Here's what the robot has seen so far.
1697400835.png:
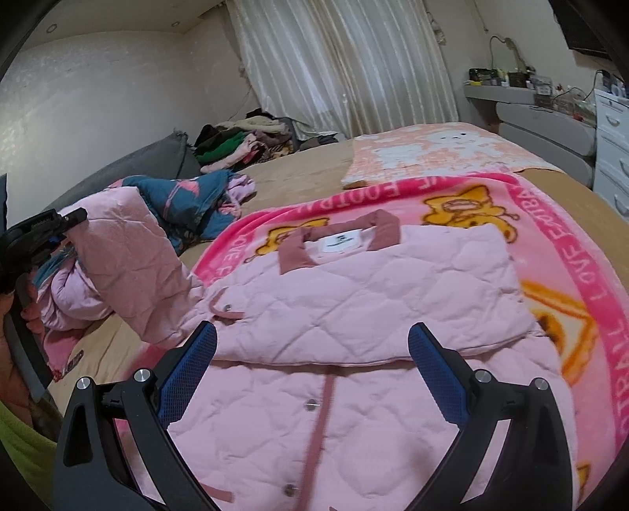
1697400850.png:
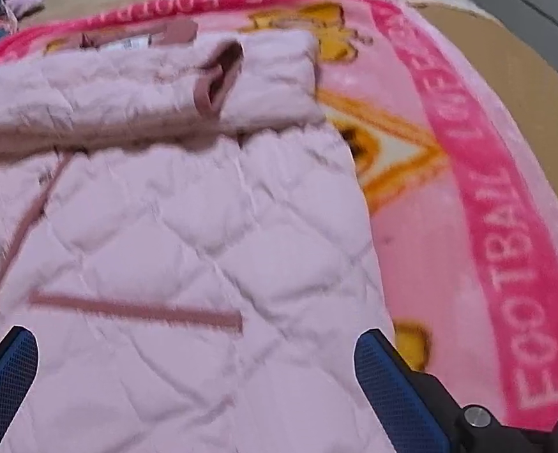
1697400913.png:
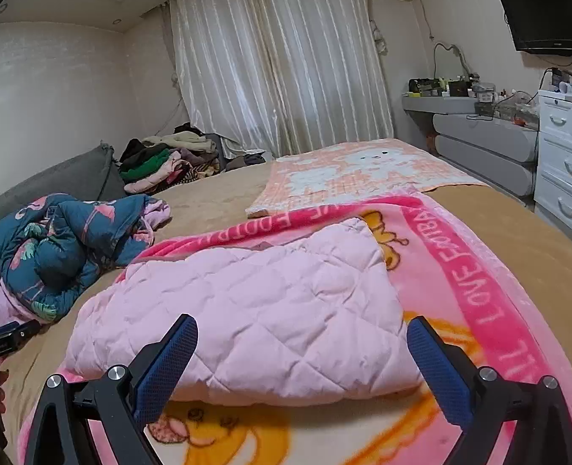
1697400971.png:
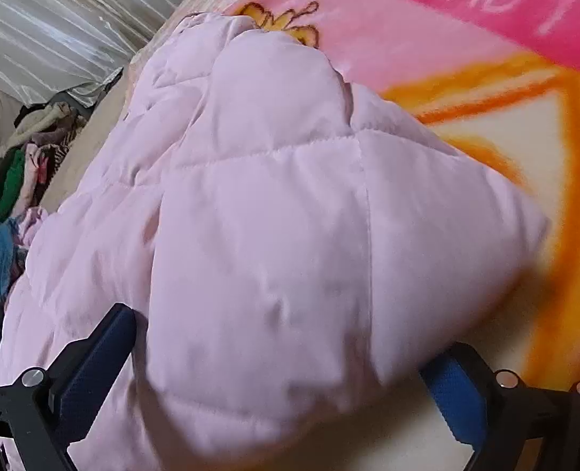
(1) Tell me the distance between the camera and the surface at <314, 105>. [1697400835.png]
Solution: Close to 2274 millimetres.
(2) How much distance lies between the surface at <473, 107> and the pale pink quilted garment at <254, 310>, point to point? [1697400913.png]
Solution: About 2250 millimetres, straight-line.
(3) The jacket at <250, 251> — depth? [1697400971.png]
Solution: Maybe 82 millimetres.
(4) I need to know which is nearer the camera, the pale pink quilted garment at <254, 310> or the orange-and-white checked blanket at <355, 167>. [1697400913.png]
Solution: The pale pink quilted garment is closer to the camera.
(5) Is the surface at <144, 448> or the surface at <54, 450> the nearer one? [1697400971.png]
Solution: It looks like the surface at <54, 450> is nearer.
